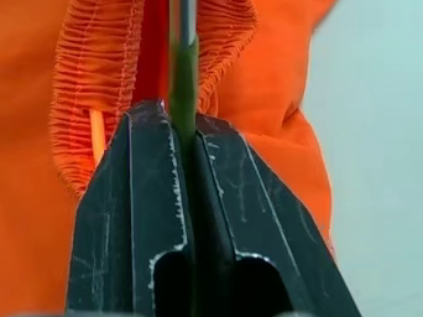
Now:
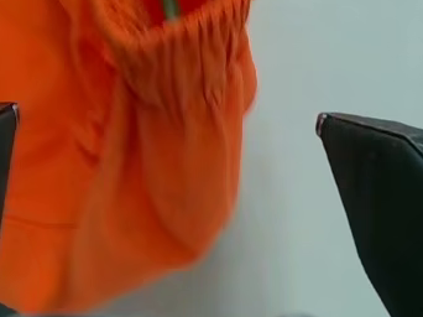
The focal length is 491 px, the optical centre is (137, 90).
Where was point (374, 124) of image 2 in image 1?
on the gripper
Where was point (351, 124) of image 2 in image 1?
on the gripper
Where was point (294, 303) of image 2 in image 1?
out of view
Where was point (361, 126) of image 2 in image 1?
on the gripper
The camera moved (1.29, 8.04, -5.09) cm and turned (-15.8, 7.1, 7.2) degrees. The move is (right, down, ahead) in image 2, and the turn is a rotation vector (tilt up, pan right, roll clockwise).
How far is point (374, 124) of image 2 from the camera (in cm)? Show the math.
Match in image 1: it moves with the camera, so can't triangulate
Depth: about 8.7 cm
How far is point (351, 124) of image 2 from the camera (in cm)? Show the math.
Match in image 1: it moves with the camera, so can't triangulate
Depth: about 9.3 cm
